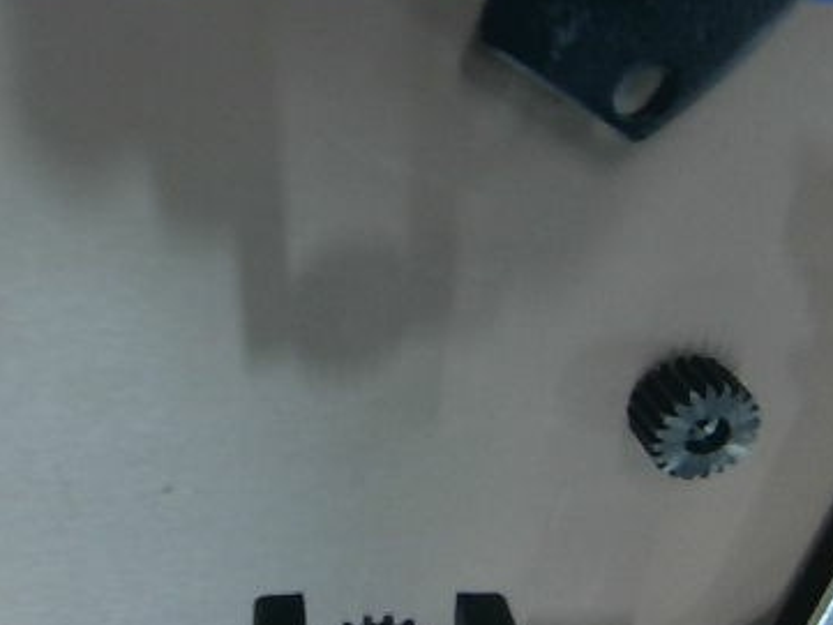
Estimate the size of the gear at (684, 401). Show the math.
Real size: about 2.3 cm
Edges: (660, 364), (727, 466)
Apparent size = sqrt((727 - 660)^2 + (466 - 364)^2) = 122 px
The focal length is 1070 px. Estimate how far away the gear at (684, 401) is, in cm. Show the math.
Depth = focal length * real size / apparent size = 1070 * 2.3 / 122 = 20.2 cm
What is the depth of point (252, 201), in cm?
17.2
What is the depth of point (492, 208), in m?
0.180
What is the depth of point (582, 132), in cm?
17.6
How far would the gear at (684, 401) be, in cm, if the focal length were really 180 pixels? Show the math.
Depth = focal length * real size / apparent size = 180 * 2.3 / 122 = 3.4 cm
